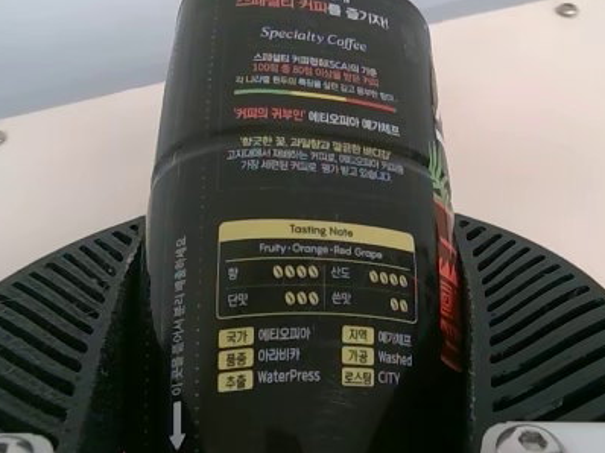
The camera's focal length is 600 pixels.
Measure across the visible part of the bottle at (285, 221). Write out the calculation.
Physical size ≈ 5.2 cm
Edge pixels: (148, 221), (452, 221)
Size in the image = 452 − 148 = 304 px
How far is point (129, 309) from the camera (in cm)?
9.9
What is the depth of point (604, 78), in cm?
38.4
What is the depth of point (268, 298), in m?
0.087
